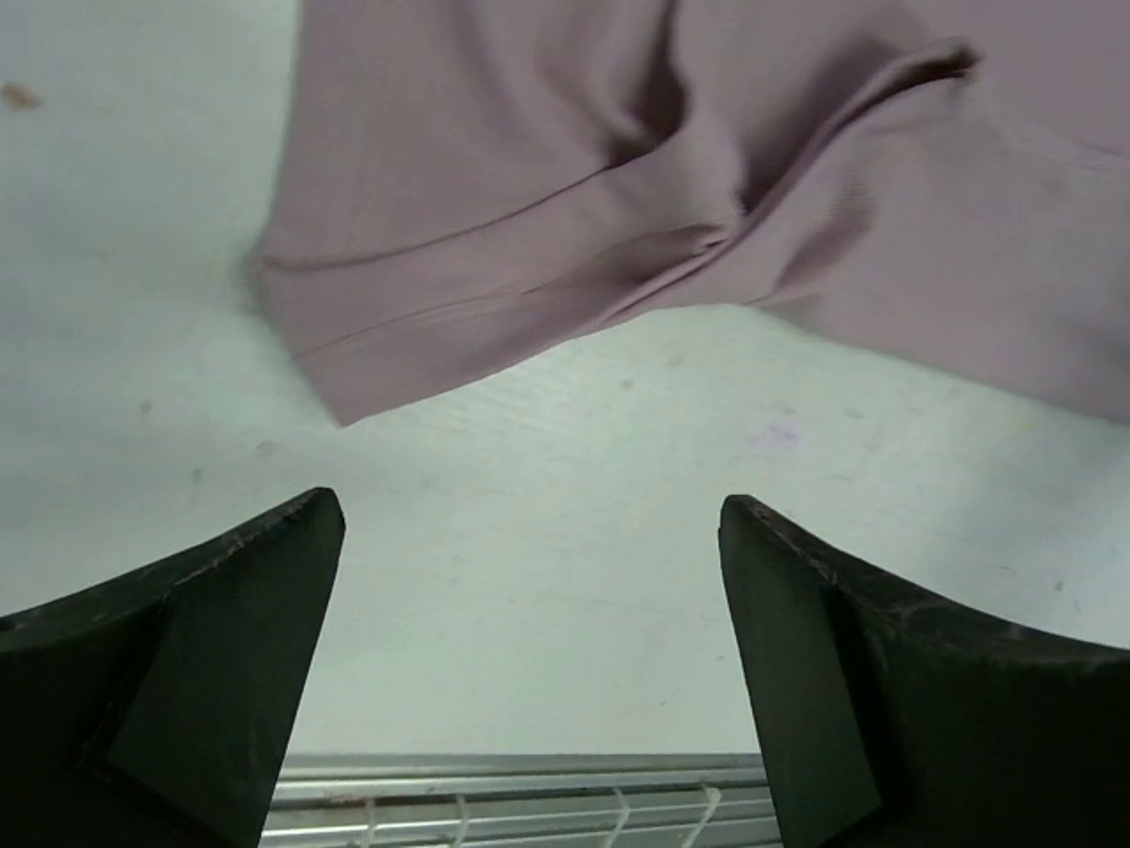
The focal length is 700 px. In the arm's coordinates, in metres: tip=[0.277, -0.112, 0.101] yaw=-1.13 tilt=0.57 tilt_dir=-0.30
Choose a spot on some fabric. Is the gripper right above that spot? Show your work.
Fabric: pixel (516, 175)
Spot straight below the gripper: (429, 368)
Offset right in the picture ≈ 0.030 m
Offset up in the picture ≈ 0.058 m
Picture right, in the arm's axes = (cos(yaw), sin(yaw)) = (cos(-1.13), sin(-1.13)) = (0.427, -0.904)
Picture up, in the arm's axes = (-sin(yaw), cos(yaw)) = (0.904, 0.427)
Move = offset right * picture right + offset up * picture up = 0.030 * (0.427, -0.904) + 0.058 * (0.904, 0.427) = (0.065, -0.002) m
New position = tip + move = (0.277, -0.112) + (0.065, -0.002) = (0.342, -0.114) m
Distance to move = sqrt(0.065^2 + (-0.002)^2) = 0.065 m
Lined up (within 0.02 m)? 0.065 >= 0.02, so no
